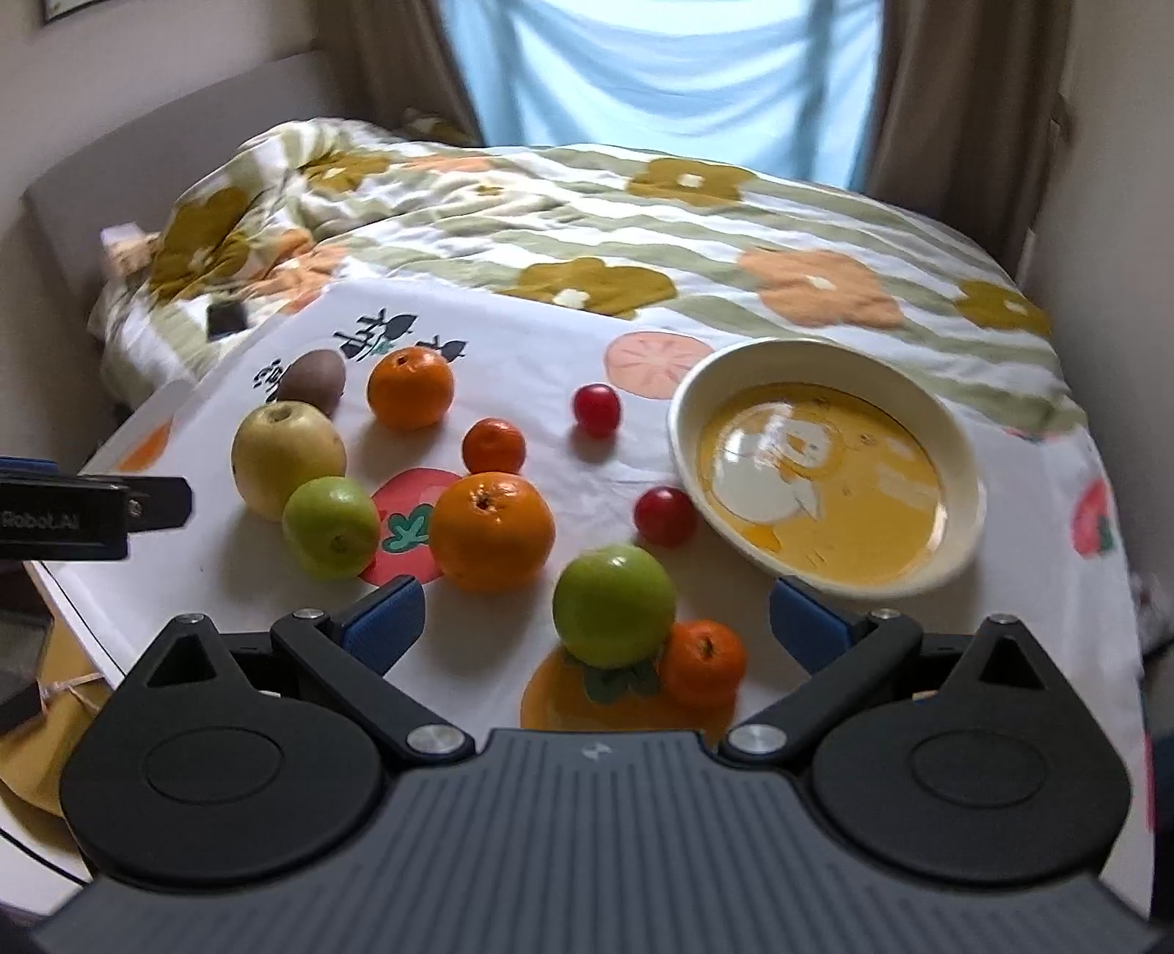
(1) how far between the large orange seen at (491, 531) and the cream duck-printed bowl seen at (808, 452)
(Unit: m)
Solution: approx. 0.201 m
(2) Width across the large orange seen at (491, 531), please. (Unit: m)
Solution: approx. 0.060 m
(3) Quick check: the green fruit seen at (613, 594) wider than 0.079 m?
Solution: no
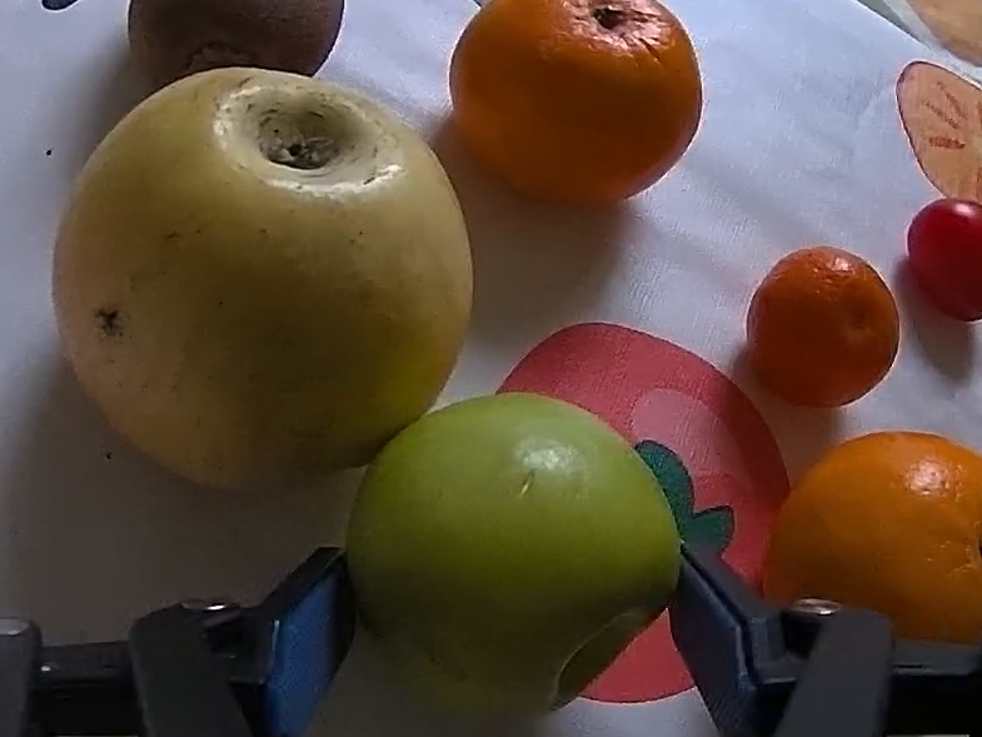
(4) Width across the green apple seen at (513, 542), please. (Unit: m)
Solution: approx. 0.046 m
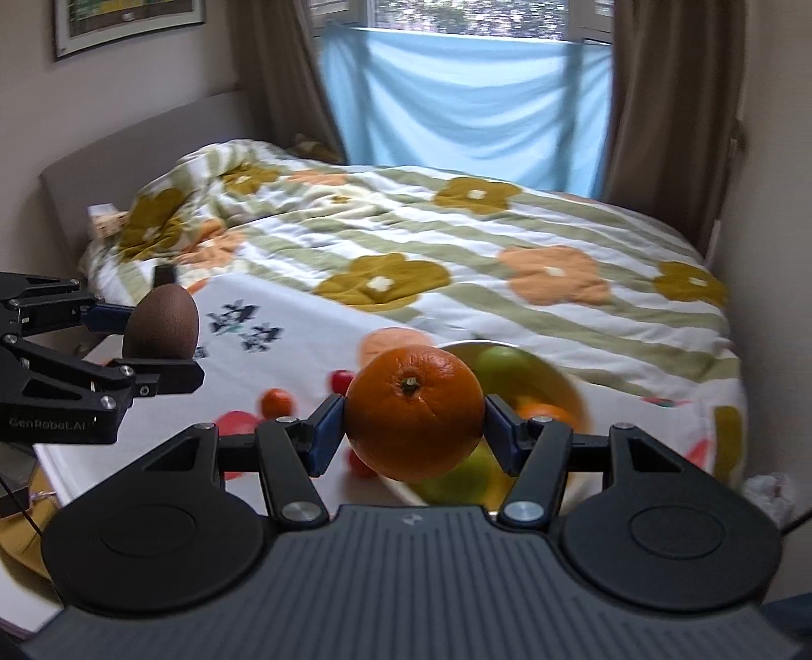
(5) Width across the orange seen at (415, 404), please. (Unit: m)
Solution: approx. 0.047 m
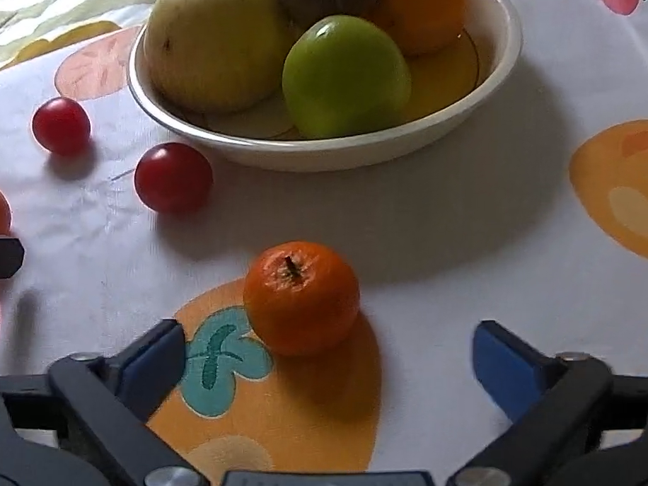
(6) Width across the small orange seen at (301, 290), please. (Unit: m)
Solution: approx. 0.038 m
